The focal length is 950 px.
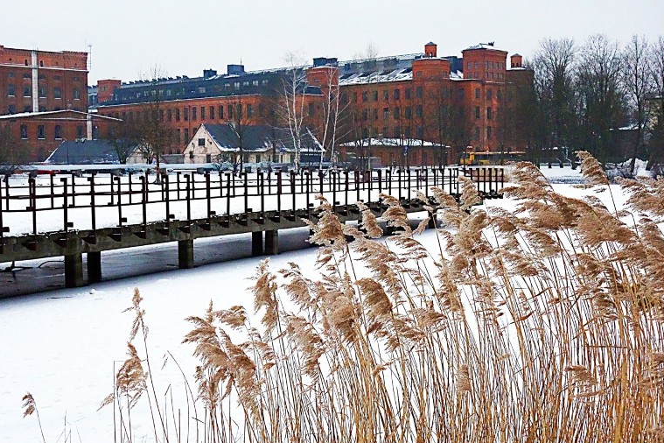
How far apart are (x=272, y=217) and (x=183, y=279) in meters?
4.11

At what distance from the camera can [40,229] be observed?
15.7 m

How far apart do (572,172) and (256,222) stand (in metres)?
39.4

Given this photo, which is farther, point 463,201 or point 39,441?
point 39,441

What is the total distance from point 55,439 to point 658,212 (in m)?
4.90

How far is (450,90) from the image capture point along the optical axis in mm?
79470

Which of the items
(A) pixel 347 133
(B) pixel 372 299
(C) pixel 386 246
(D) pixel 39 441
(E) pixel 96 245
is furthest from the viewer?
(A) pixel 347 133

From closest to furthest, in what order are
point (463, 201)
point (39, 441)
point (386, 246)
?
1. point (386, 246)
2. point (463, 201)
3. point (39, 441)

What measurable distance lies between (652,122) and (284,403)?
62393 mm

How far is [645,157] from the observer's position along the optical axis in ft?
211

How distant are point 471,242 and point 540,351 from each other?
2.25 ft

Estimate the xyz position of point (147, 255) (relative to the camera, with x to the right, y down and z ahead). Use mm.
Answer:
(-4187, 764, 21595)

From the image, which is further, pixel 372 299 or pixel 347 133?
pixel 347 133

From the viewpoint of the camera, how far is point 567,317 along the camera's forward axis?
497 cm

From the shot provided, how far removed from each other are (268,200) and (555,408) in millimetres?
21699

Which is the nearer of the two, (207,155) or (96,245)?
(96,245)

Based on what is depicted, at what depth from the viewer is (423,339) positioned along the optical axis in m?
4.56

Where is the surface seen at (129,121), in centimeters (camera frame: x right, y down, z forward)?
(-1446, -714, 6789)

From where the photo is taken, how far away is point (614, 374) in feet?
15.2

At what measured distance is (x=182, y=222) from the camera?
60.0ft

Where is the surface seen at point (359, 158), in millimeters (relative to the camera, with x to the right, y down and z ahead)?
(1927, -4444, 67722)

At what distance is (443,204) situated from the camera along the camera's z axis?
5.22 m

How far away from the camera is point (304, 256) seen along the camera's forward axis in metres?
20.8
